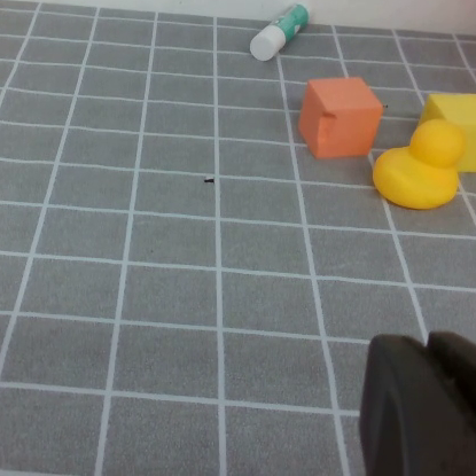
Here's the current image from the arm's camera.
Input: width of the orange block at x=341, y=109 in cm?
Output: 5.1 centimeters
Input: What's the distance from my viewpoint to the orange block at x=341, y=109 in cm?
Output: 42.1 centimeters
